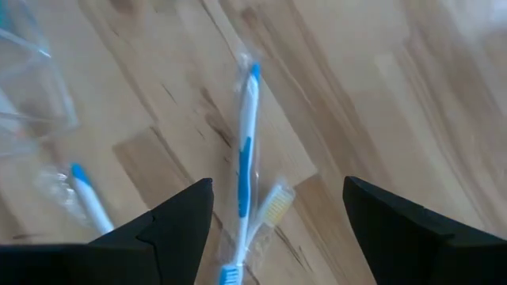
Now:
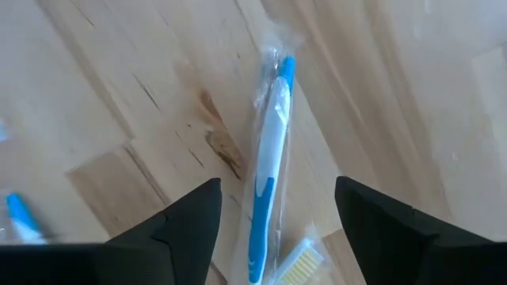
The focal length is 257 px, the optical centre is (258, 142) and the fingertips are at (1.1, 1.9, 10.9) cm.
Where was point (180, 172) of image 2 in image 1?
[189, 144]
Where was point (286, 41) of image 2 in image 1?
[252, 53]
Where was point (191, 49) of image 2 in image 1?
[194, 62]
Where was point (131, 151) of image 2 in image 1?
[155, 130]
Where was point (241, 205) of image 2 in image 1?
[231, 164]
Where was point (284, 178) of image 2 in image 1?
[258, 140]
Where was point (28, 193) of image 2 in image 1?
[86, 165]
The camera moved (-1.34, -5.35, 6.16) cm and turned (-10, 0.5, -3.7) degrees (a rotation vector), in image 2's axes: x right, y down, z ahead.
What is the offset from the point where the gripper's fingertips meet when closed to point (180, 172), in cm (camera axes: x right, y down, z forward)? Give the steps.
In image 1: (189, 144)
Lens distortion: small
Corrected for the turn = (189, 144) rotated by (10, -0.5, 3.7) degrees = (187, 94)
Parallax in y = 94 - 172 = -78 px
Pixels from centre = 94 - 142 = -48 px
Depth = (focal length × move down - pixels from centre × move ahead) / parallax = (257 × (-5.35) - (-48) × 6.16) / (-78) = (-1374.95 - (-295.68)) / (-78) = -1079.27 / (-78) = 13.8 cm
Right of the camera = (x - centre x) × depth / focal length = (180 - 258) × 13.8 / 257 = -4.2 cm
Down from the camera = (y - centre y) × depth / focal length = (172 - 142) × 13.8 / 257 = 1.6 cm
From the fingertips = (right, down, depth) - fingertips = (-4.2, 1.6, 13.8) - (1.1, 1.9, 10.9) = (-5.3, -0.3, 2.9) cm
Is that point where the fingertips would close? no
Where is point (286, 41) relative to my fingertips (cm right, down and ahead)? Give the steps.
In image 1: (252, 53)
Lens distortion: small
Corrected for the turn = (252, 53) rotated by (10, -0.5, 3.7) degrees = (257, -1)
Parallax in y = -1 - 41 = -42 px
Pixels from centre = -1 - 142 = -143 px
Depth = (focal length × move down - pixels from centre × move ahead) / parallax = (257 × (-5.35) - (-143) × 6.16) / (-42) = (-1374.95 - (-880.88)) / (-42) = -494.07 / (-42) = 11.8 cm
Right of the camera = (x - centre x) × depth / focal length = (286 - 258) × 11.8 / 257 = 1.3 cm
Down from the camera = (y - centre y) × depth / focal length = (41 - 142) × 11.8 / 257 = -4.6 cm
From the fingertips = (right, down, depth) - fingertips = (1.3, -4.6, 11.8) - (1.1, 1.9, 10.9) = (0.2, -6.5, 0.9) cm
Is that point where the fingertips would close? no
